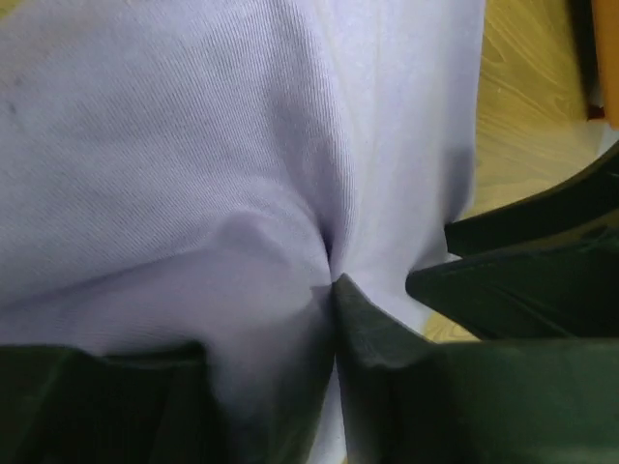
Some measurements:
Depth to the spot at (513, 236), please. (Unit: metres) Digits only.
0.218

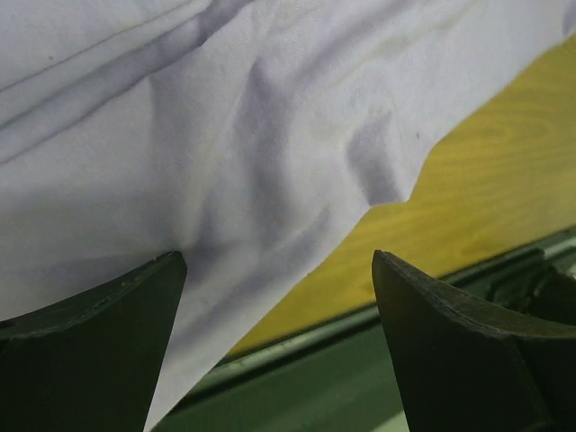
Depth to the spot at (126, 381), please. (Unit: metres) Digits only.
0.101

